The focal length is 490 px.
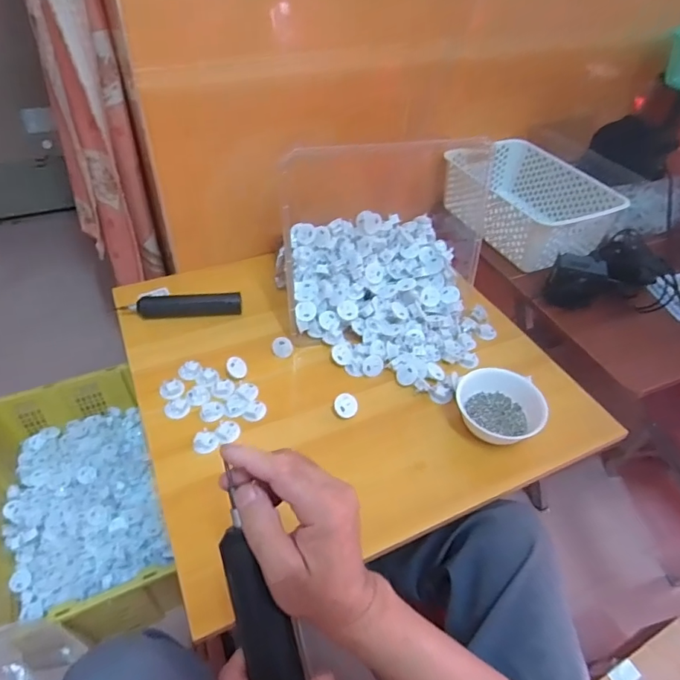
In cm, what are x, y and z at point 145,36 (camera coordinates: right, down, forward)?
(-30.0, -46.9, 75.0)

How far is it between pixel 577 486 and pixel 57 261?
6.520ft

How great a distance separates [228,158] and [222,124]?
0.06 m

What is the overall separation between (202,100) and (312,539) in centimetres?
75.3

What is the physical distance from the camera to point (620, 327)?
924 millimetres

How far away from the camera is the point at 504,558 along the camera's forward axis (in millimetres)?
564

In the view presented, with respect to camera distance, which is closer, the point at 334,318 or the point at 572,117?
the point at 334,318

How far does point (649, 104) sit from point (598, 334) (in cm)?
59.6

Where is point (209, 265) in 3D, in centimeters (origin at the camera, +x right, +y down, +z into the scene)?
(-24.9, -14.3, 92.7)

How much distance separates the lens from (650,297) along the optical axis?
82.0 cm

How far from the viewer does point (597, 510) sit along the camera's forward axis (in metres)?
1.08

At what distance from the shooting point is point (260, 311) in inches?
32.67

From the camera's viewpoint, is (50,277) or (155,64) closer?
(155,64)

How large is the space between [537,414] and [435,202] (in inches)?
21.11

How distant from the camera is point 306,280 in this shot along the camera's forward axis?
773 mm

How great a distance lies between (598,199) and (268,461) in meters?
0.82

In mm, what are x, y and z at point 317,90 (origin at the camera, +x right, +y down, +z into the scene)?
(-39, -424, 827)

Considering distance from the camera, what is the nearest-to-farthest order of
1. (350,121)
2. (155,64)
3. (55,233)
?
(155,64), (350,121), (55,233)

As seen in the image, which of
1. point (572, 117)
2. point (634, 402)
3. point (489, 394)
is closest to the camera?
point (489, 394)

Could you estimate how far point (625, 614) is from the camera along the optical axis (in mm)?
986

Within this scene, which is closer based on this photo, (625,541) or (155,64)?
(155,64)

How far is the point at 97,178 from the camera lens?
879 mm

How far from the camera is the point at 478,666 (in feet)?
1.15
